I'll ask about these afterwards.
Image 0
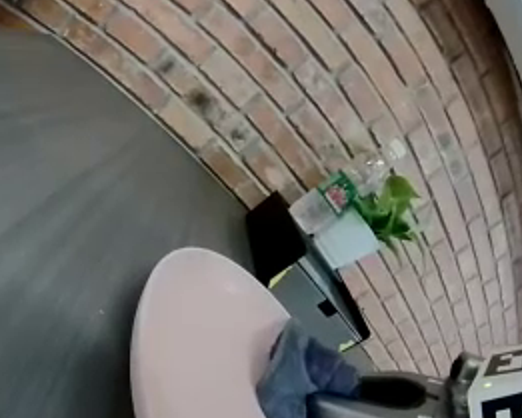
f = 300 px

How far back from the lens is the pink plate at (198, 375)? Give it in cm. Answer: about 15.8 cm
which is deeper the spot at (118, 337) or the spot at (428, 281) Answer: the spot at (428, 281)
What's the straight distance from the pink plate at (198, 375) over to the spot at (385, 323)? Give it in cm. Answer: about 85.4 cm
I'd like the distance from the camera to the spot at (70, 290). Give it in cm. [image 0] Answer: about 13.4 cm
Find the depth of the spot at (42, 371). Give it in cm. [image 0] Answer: about 8.9 cm
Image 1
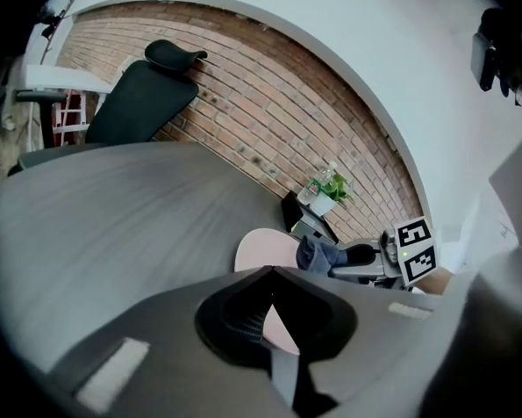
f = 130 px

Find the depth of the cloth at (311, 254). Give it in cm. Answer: about 22.6 cm
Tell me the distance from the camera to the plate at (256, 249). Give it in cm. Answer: about 25.9 cm
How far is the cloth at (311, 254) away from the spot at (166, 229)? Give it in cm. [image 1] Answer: about 24.6 cm
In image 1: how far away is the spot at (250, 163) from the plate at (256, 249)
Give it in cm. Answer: about 49.1 cm
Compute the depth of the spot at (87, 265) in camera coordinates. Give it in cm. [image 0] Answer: about 15.9 cm
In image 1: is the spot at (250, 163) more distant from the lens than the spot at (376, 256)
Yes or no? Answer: yes
